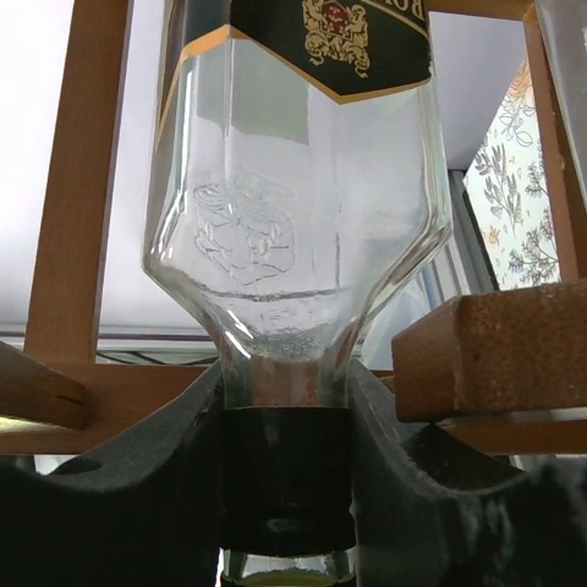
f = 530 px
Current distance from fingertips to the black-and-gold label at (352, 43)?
From the end effector fingertips to the black-and-gold label at (352, 43) it is 8.3 cm.
